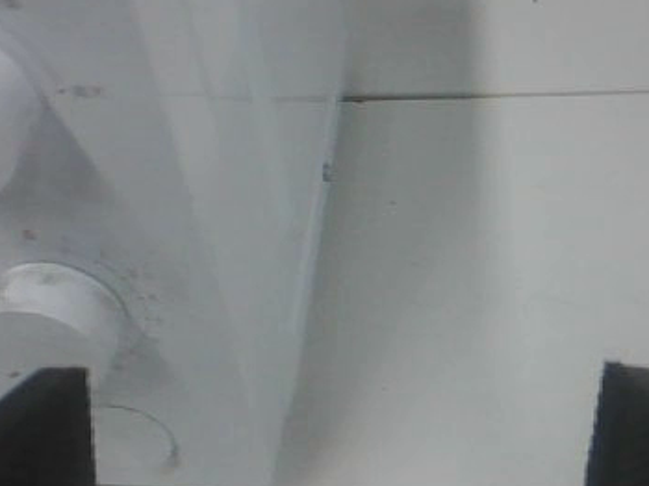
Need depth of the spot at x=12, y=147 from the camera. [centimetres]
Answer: ~20.8 cm
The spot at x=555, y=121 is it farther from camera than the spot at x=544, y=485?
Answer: yes
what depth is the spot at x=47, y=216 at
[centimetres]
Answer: ~24.7 cm
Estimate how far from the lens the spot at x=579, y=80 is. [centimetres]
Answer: ~52.5 cm
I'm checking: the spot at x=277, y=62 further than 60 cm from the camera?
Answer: no
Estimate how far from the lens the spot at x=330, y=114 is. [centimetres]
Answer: ~47.3 cm
